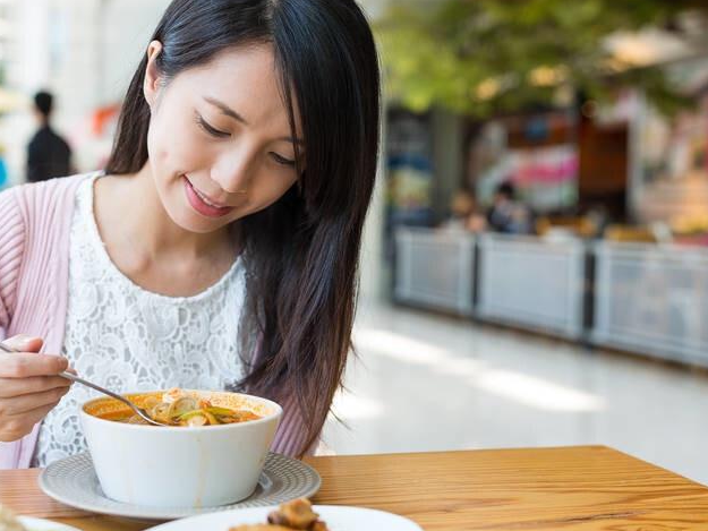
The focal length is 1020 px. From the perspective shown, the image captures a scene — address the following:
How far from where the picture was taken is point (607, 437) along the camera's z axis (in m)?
4.97

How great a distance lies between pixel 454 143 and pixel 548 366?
252 inches

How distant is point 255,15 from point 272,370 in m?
0.50

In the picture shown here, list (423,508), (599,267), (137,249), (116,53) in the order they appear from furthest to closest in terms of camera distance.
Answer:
(116,53) → (599,267) → (137,249) → (423,508)

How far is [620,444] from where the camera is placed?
4.81m

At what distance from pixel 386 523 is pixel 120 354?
2.22 feet

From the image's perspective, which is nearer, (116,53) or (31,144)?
(31,144)

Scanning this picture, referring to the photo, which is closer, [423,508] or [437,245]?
[423,508]

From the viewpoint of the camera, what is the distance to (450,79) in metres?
10.7

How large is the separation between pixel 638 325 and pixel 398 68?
14.1 ft

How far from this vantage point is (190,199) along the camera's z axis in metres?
1.32

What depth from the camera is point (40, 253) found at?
56.2 inches

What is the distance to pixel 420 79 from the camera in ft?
35.5

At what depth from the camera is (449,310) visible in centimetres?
1109

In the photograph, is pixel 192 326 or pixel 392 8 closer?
pixel 192 326

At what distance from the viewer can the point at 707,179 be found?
42.6ft

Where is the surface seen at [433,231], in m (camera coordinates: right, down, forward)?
(0.83, -0.36, 10.93)

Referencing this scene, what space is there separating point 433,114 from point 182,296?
38.4ft

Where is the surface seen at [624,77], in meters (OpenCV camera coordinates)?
(2.68, -1.87, 10.44)

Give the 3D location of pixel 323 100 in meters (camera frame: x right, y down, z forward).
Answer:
(-0.04, -0.21, 1.27)

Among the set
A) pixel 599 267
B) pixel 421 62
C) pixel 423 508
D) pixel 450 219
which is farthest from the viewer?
pixel 450 219

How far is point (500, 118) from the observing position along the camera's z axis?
581 inches

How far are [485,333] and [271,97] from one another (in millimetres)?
8151
